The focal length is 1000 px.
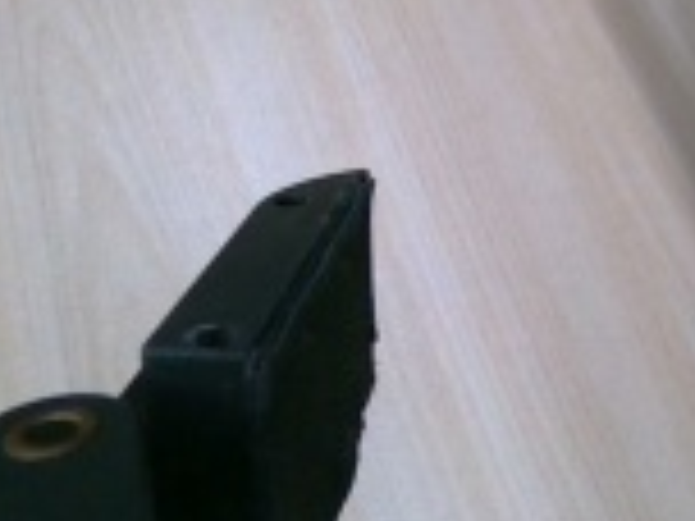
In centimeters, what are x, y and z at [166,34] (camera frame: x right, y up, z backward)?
(-4.5, 5.8, -26.4)

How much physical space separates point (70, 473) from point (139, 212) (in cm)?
19.3

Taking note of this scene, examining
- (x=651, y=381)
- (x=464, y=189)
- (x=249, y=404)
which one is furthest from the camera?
(x=464, y=189)

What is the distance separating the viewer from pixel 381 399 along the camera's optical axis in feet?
0.747

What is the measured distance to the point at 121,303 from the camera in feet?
0.835

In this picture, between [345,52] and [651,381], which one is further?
[345,52]

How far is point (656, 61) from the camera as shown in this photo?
8.58 inches

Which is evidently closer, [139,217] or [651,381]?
[651,381]

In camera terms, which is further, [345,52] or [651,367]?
[345,52]

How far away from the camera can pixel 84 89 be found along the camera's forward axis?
0.882 feet

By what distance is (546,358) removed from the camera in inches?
8.52

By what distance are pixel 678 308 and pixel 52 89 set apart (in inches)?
6.64

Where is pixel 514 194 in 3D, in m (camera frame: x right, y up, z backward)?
(0.038, 0.015, -0.225)

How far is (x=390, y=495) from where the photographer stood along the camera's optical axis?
224 mm

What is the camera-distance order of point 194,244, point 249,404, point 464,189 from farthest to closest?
1. point 194,244
2. point 464,189
3. point 249,404

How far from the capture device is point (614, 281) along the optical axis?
0.213 metres

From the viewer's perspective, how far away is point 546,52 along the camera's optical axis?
0.227 meters

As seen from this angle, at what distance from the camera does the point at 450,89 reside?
0.234 m

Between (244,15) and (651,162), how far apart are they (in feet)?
0.361

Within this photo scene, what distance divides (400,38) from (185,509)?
181mm

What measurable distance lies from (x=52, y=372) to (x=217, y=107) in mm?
74

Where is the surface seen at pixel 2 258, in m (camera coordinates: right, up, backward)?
(-0.084, 0.001, -0.268)

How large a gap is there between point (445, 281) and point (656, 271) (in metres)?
0.047
